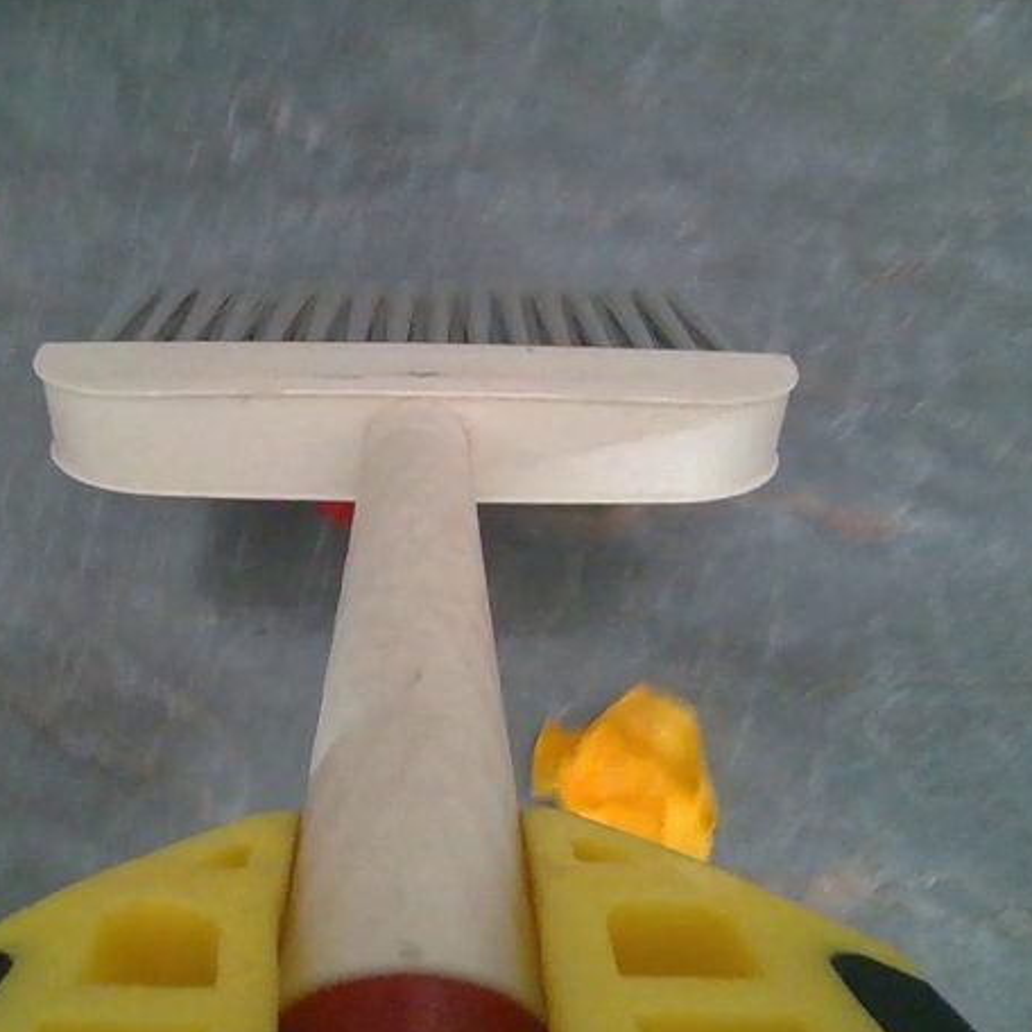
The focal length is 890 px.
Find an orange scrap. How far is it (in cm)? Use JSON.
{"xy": [630, 768], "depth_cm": 22.4}
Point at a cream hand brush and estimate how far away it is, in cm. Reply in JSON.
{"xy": [419, 417], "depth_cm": 16.2}
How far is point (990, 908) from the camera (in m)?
0.222
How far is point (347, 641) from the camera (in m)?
0.110
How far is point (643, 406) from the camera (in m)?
0.170
